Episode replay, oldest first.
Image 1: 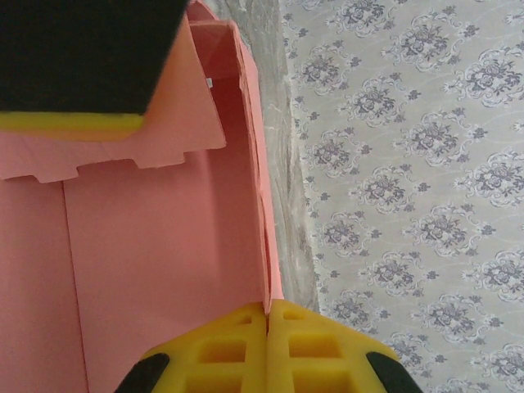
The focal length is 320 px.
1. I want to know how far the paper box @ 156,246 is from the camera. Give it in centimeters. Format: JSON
{"value_cm": 13.8}
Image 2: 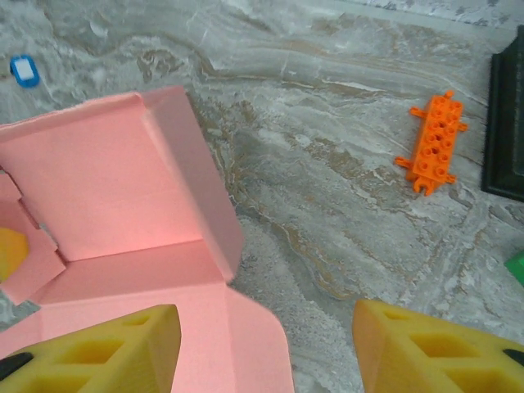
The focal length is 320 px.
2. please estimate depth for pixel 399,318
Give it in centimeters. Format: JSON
{"value_cm": 7.9}
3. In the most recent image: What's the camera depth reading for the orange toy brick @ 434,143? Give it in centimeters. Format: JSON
{"value_cm": 31.3}
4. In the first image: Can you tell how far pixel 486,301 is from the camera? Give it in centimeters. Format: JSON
{"value_cm": 39.0}
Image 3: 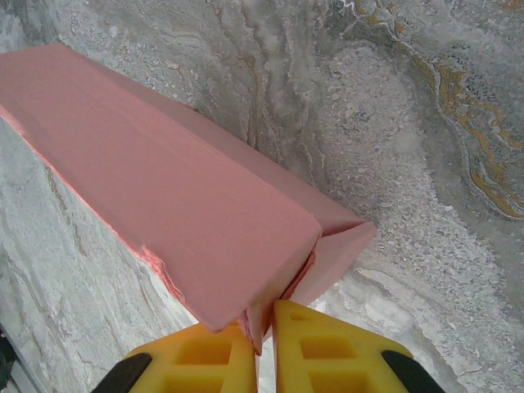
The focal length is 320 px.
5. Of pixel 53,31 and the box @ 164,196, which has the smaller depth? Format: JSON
{"value": "box @ 164,196"}
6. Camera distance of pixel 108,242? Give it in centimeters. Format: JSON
{"value_cm": 28.5}
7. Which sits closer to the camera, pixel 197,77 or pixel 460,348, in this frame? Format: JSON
{"value": "pixel 460,348"}
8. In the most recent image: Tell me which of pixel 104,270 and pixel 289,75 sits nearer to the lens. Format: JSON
{"value": "pixel 289,75"}
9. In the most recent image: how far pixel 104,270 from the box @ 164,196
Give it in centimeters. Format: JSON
{"value_cm": 24.0}
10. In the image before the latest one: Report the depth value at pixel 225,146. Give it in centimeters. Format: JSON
{"value_cm": 33.7}
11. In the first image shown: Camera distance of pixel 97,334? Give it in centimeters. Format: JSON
{"value_cm": 13.6}
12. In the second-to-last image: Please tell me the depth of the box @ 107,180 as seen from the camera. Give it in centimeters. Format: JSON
{"value_cm": 20.0}
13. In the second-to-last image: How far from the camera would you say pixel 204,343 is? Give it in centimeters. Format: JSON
{"value_cm": 19.2}
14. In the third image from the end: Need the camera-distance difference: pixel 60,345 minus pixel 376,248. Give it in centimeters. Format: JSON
{"value_cm": -31.3}
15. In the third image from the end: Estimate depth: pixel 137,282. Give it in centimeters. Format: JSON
{"value_cm": 13.8}
